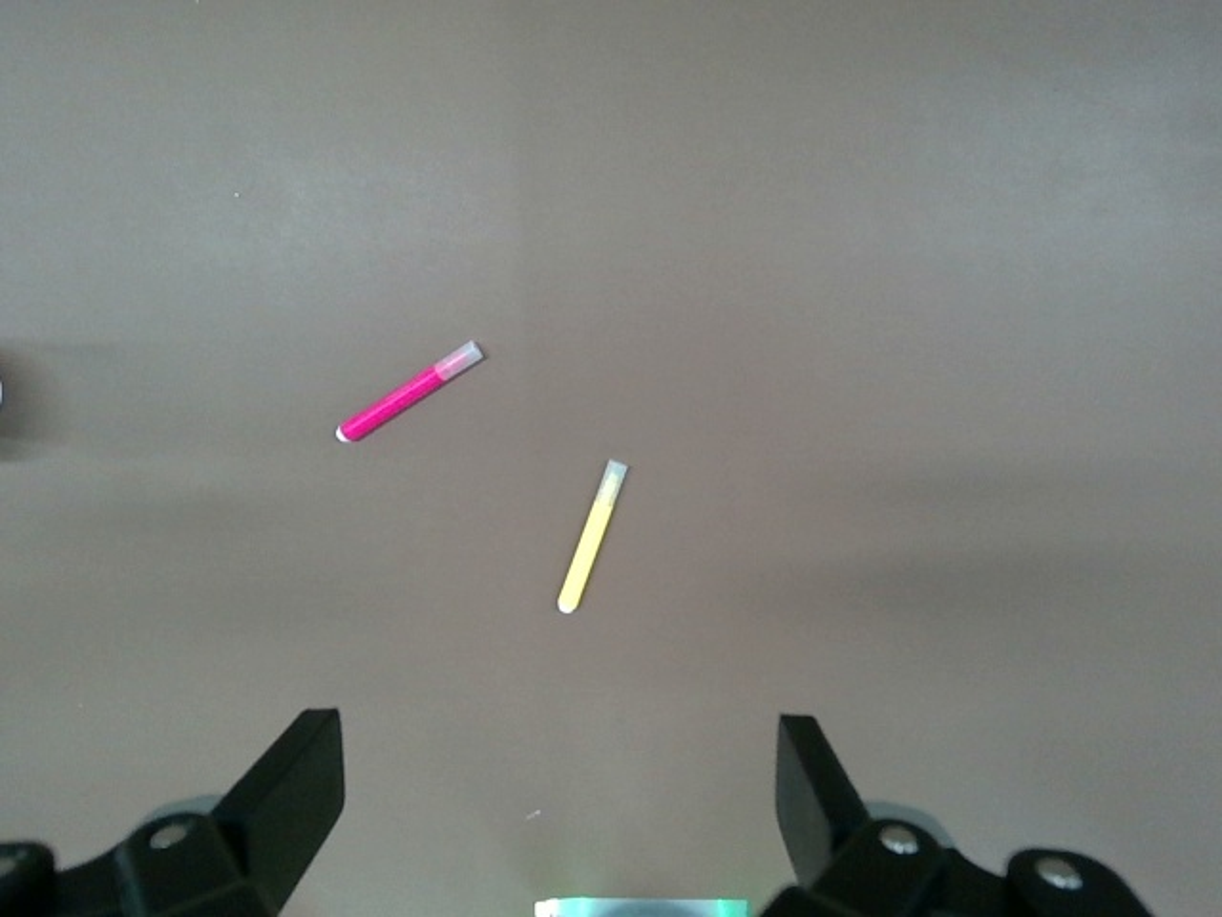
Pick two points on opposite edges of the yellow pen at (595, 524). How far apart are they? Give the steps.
True size ≈ 13.3 cm
Opposite edges: (564, 612), (618, 464)
Size in the image = √((618 − 564)² + (612 − 464)²) = 158 px
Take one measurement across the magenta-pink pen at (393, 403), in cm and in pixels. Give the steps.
True size ≈ 13.4 cm
Opposite edges: (338, 439), (478, 349)
Size in the image = √((478 − 338)² + (439 − 349)²) = 166 px
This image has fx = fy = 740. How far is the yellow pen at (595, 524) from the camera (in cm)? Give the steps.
Distance = focal length × true size ÷ size in the image = 740 × 13.3 ÷ 158 = 62.3 cm
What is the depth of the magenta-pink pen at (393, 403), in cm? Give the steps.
Distance = focal length × true size ÷ size in the image = 740 × 13.4 ÷ 166 = 59.7 cm
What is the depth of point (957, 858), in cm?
10.6
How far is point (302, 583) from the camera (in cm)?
62.2
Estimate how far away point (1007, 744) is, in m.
0.627
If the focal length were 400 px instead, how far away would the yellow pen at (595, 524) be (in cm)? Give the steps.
Distance = focal length × true size ÷ size in the image = 400 × 13.3 ÷ 158 = 33.7 cm
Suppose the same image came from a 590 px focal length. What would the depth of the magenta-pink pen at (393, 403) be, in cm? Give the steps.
Distance = focal length × true size ÷ size in the image = 590 × 13.4 ÷ 166 = 47.6 cm
